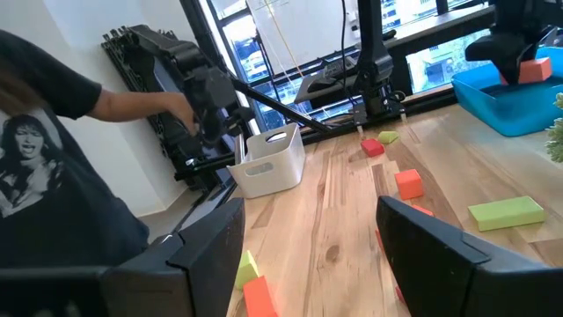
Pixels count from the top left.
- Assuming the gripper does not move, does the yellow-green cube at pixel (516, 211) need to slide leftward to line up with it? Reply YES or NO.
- YES
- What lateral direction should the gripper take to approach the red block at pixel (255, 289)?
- left
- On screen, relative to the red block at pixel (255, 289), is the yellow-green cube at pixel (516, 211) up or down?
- up
